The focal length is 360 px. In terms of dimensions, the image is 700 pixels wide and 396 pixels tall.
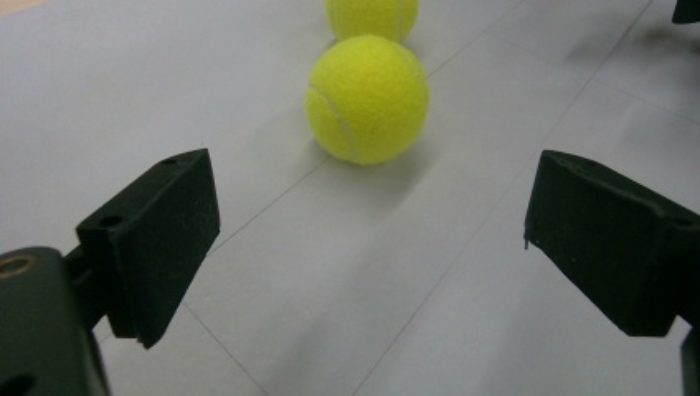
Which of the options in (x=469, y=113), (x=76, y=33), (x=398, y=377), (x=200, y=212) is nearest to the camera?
(x=200, y=212)

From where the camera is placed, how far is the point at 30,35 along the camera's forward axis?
26.6 centimetres

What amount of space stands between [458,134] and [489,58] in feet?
0.33

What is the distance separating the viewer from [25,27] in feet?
0.89

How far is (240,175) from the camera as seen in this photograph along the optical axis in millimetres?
197

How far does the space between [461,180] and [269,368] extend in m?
0.14

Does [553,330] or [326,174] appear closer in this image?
[553,330]

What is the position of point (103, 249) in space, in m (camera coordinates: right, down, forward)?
(-0.043, 0.009, 0.062)

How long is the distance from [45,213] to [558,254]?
218 mm

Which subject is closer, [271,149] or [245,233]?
[245,233]

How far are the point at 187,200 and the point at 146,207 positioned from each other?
14 mm

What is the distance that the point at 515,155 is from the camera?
0.718 ft

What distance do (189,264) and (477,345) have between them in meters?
0.12

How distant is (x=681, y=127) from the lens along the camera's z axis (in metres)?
0.24

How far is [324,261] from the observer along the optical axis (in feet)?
0.55

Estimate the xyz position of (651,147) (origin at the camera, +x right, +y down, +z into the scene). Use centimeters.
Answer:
(19.7, -3.2, 23.0)

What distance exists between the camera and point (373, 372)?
14.1 centimetres

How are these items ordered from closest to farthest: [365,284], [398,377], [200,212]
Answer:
[200,212] < [398,377] < [365,284]

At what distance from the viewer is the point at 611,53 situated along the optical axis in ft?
0.97

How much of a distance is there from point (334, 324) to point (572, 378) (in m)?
0.10

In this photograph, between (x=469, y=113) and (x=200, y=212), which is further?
(x=469, y=113)

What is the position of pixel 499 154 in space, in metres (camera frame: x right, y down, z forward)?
(0.093, -0.027, 0.219)

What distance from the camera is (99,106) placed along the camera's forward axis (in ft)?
0.73
